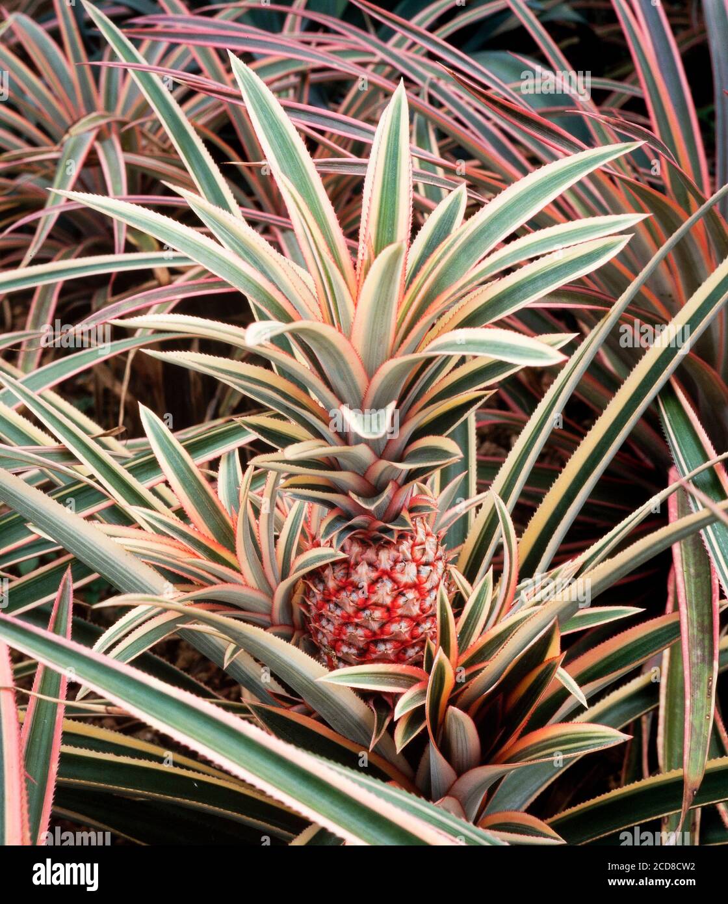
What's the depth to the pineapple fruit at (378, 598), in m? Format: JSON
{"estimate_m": 0.837}

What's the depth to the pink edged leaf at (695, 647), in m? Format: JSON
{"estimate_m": 0.915}

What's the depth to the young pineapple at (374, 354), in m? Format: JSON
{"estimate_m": 0.785}

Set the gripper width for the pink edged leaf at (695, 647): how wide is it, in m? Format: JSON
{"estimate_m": 0.026}

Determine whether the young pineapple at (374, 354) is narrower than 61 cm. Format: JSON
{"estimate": true}

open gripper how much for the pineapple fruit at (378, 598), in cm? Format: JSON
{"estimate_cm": 9.2}

